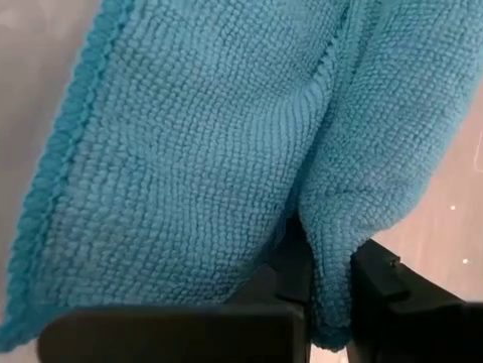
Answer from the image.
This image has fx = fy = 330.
my fingertips and the towel at (256, 111), less than 7 centimetres apart? (yes/no)
Yes

